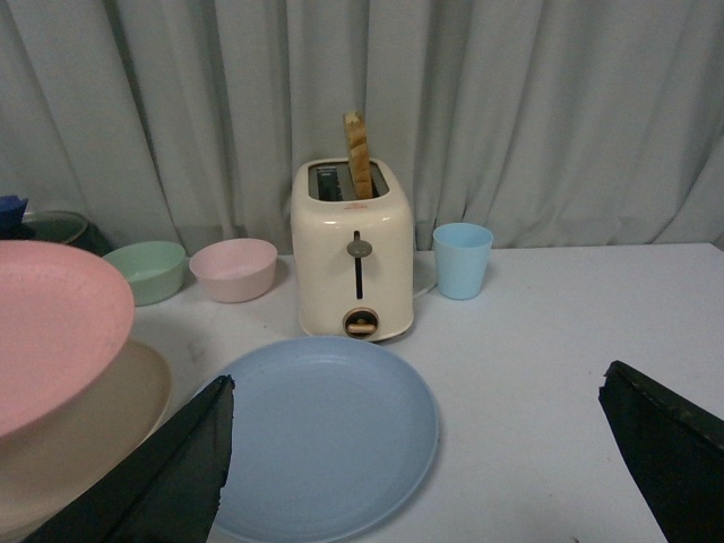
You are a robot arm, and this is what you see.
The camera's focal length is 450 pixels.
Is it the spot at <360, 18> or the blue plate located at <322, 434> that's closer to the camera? blue plate located at <322, 434>
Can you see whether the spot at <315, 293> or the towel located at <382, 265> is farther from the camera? Not in this picture
